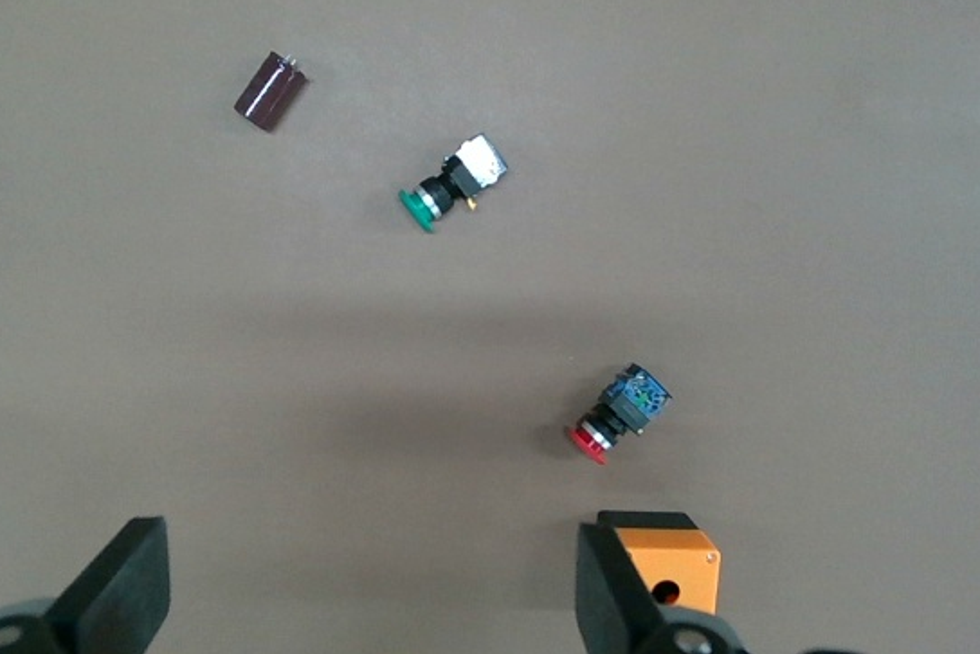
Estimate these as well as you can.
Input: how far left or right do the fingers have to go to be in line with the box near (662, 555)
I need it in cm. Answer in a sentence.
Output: Compared with the fingertips, the box near (662, 555) sits off to the side by 19.0 cm to the right.
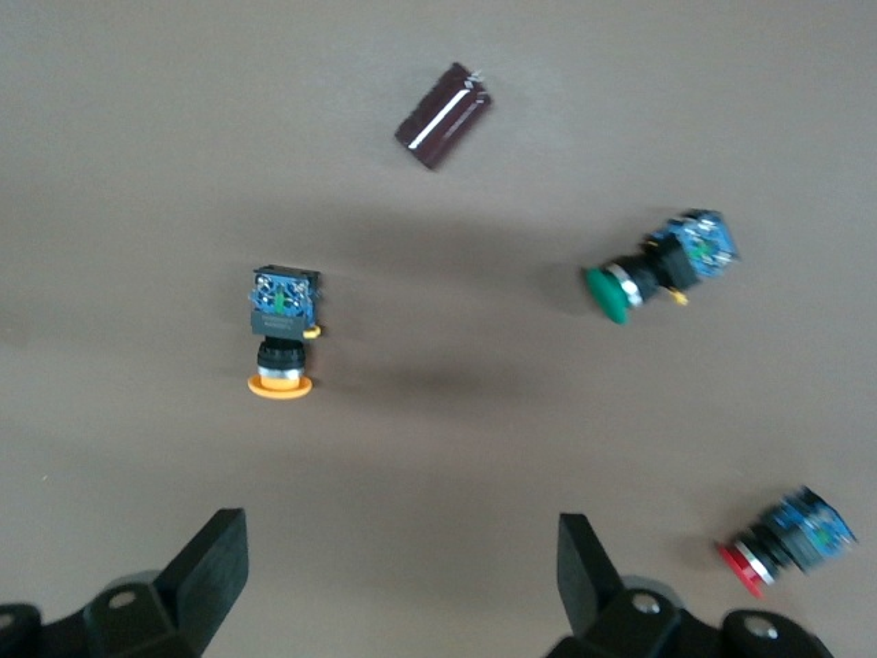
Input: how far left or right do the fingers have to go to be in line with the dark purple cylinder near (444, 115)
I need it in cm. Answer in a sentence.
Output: Compared with the fingertips, the dark purple cylinder near (444, 115) sits off to the side by 1.4 cm to the right.
